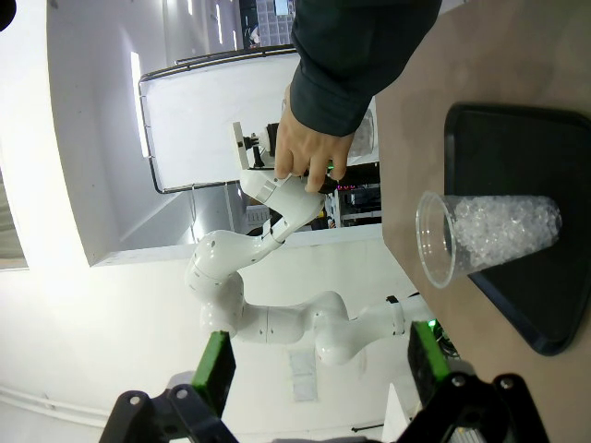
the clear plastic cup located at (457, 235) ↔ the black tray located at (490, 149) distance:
21.6 centimeters
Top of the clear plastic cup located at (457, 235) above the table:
15.0 centimeters
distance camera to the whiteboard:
226.2 centimeters
